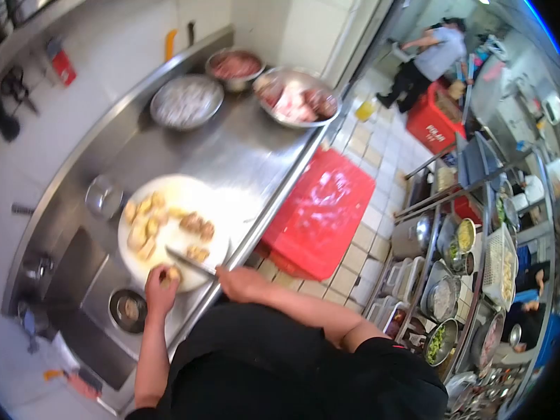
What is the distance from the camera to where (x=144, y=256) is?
1.780ft

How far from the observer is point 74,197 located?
535 mm

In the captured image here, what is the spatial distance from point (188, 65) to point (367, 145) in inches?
72.10

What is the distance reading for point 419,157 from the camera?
2095mm

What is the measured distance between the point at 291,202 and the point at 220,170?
0.41m

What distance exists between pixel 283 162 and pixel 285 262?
49.0 centimetres

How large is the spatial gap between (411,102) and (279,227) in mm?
2367

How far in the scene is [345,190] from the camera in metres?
1.15

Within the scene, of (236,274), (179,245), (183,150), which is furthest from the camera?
(183,150)

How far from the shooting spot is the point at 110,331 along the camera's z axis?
28.62 inches

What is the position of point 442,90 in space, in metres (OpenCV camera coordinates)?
(1.841, -1.257, 1.592)

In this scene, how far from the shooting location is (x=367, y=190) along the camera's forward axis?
3.873ft

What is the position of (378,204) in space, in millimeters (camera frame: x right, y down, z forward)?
(873, -37, 1781)

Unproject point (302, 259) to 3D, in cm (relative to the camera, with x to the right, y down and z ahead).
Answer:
(10.5, 22.4, 96.6)

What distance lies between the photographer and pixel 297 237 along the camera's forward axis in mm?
1013

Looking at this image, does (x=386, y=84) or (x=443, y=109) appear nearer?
(x=443, y=109)

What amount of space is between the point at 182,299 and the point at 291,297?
44.0 centimetres

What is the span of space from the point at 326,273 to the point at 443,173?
1441mm

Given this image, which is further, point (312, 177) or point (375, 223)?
point (375, 223)

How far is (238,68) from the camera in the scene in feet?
2.63

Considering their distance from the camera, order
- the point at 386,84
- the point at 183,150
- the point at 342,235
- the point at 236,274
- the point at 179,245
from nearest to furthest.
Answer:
the point at 236,274, the point at 179,245, the point at 183,150, the point at 342,235, the point at 386,84

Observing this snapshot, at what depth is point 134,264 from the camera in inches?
21.33
